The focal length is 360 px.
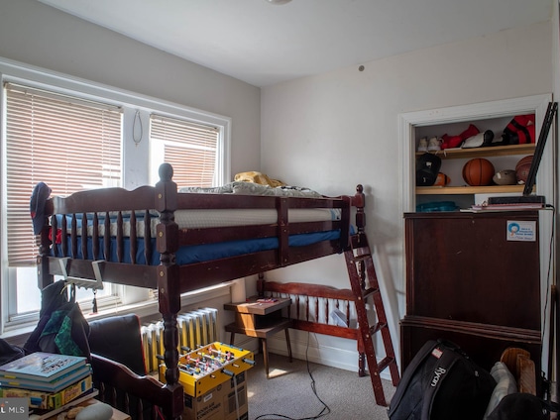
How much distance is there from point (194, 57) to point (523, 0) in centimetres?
227

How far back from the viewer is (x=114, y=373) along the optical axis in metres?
1.71

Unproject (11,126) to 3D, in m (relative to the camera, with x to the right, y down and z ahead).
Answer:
(-1.49, -0.46, 2.00)

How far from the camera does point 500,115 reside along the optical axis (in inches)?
104

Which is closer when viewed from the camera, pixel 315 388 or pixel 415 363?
pixel 415 363

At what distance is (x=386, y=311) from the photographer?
3.03 meters

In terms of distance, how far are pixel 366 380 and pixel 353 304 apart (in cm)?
61

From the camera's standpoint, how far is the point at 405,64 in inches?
116

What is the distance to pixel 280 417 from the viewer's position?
2467 mm

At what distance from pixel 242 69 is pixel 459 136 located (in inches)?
77.1

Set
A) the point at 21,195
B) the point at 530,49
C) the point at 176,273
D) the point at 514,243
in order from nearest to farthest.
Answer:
the point at 176,273 < the point at 514,243 < the point at 21,195 < the point at 530,49

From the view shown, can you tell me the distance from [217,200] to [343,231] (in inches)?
56.2

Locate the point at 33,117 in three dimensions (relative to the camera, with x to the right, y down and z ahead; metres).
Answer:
(-1.43, -0.54, 2.09)

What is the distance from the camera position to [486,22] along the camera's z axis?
2.44m

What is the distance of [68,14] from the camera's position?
221 cm

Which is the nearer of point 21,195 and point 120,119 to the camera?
point 21,195

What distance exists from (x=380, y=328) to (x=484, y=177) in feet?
4.84

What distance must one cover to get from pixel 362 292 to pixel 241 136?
1839mm

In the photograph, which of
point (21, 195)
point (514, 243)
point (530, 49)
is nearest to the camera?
point (514, 243)

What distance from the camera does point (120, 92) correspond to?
2.47m

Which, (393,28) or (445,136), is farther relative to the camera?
(445,136)

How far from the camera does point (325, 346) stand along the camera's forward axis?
3.33 metres

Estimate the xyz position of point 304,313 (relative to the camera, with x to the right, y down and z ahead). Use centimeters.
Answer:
(23, 96, 338)
